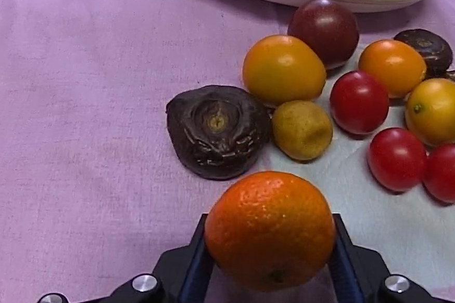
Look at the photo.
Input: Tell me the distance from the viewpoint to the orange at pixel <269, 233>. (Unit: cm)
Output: 8.9 centimeters
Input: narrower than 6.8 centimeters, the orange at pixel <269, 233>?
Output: Yes
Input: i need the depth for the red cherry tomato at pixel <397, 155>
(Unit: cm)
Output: 13.6 centimeters
